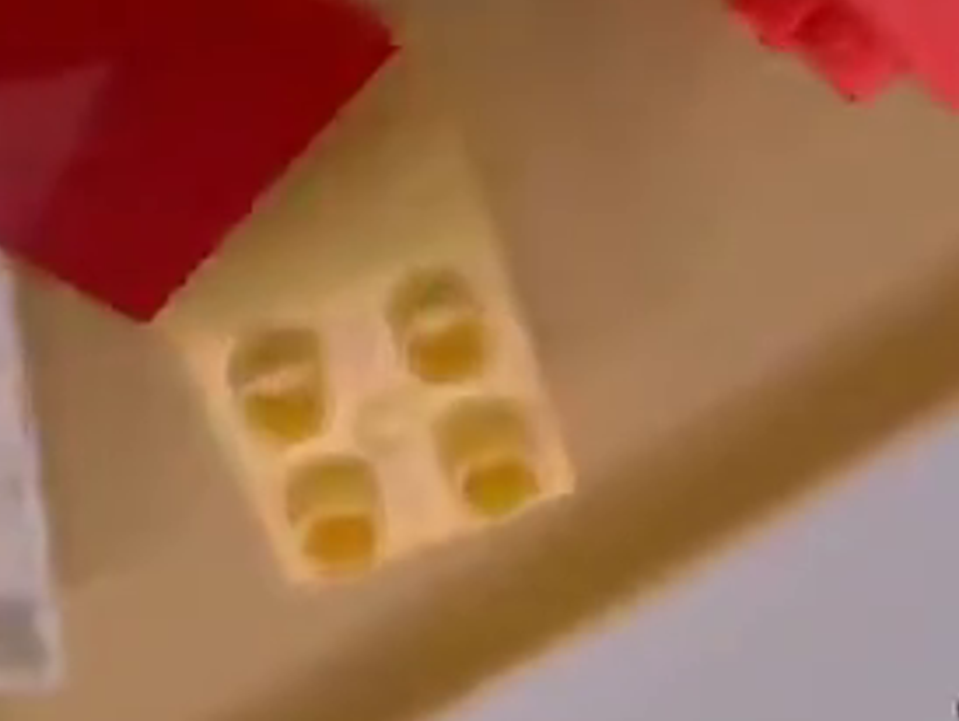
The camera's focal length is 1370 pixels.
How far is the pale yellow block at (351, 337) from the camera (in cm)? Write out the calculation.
Actual size ≈ 3.3 cm
Endpoints: (200, 393), (506, 282)
Apparent size = √((506 - 200)² + (393 - 282)²) = 326 px
Distance from the camera = focal length × actual size / apparent size = 1370 × 3.3 / 326 = 13.9 cm
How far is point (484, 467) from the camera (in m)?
0.14
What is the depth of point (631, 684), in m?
0.19
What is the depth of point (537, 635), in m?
0.17
